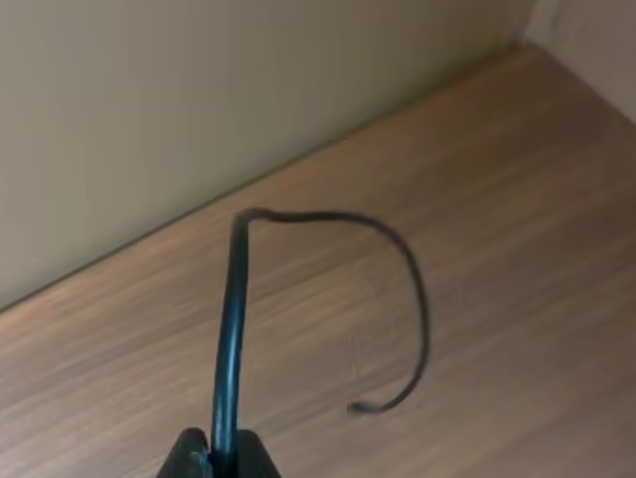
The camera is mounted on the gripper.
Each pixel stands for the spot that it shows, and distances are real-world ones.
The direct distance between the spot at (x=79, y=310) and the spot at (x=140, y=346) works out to 3 inches.
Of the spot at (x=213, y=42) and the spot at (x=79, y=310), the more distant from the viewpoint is the spot at (x=79, y=310).
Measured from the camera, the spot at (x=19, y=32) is 15 inches away.
